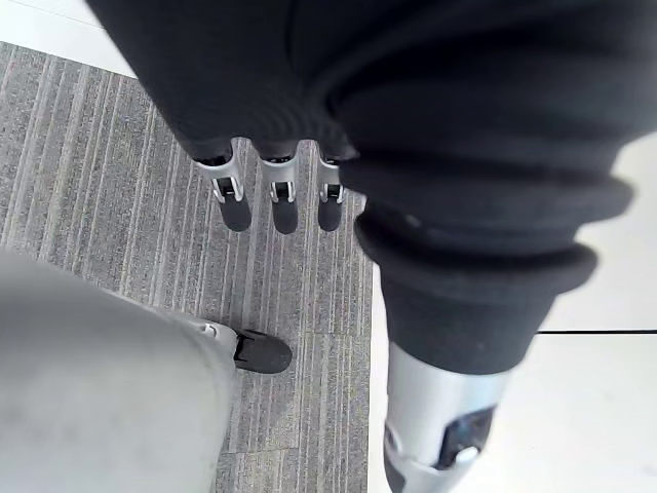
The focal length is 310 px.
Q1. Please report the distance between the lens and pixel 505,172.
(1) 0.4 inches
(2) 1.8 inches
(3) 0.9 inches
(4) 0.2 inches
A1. 2

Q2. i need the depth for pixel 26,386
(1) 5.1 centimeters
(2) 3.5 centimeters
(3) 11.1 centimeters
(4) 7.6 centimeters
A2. 3

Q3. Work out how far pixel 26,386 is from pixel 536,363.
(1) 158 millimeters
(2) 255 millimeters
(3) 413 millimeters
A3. 3

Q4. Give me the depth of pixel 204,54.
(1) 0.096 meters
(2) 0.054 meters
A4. 2

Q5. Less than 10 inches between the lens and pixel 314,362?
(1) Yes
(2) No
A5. 2

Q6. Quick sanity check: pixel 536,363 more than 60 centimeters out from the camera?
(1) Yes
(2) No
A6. 2

